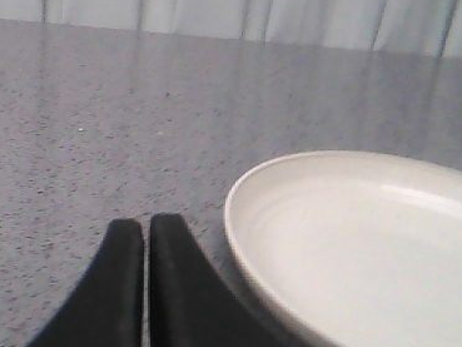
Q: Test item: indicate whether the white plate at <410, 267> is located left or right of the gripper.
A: right
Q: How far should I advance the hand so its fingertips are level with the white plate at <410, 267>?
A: 17 cm
